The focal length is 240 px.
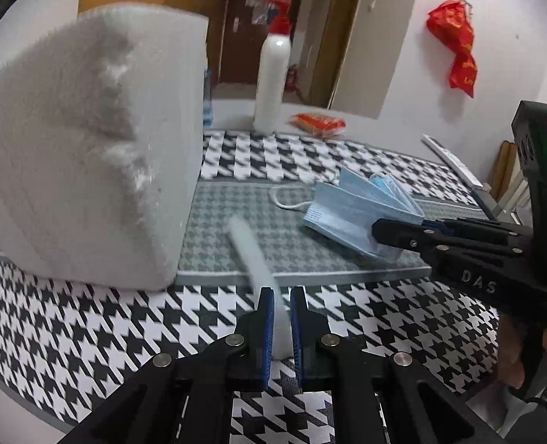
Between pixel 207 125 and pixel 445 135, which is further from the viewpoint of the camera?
pixel 445 135

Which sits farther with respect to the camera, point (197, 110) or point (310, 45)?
point (310, 45)

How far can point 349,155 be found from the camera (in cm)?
31.9

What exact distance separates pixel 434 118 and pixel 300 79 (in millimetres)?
2378

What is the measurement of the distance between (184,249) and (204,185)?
8.1 cm

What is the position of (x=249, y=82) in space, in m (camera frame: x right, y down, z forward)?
(-0.400, -2.226, 3.273)

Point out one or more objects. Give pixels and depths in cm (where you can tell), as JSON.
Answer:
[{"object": "white foam strip", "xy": [254, 261], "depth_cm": 16.9}, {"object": "large white foam block", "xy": [84, 150]}]

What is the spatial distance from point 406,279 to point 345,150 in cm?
21.8

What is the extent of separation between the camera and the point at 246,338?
0.078 m

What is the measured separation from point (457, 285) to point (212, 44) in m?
3.155

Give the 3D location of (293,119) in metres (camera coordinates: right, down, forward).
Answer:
(0.031, -0.169, 0.362)

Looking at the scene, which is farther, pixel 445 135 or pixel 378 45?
pixel 445 135

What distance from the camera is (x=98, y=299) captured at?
132 millimetres

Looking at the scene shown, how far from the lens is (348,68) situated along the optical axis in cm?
154.5

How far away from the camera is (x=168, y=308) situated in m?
0.139

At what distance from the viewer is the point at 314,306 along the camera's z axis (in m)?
0.155

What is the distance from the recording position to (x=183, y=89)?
0.420 ft

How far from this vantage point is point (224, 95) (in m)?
2.758
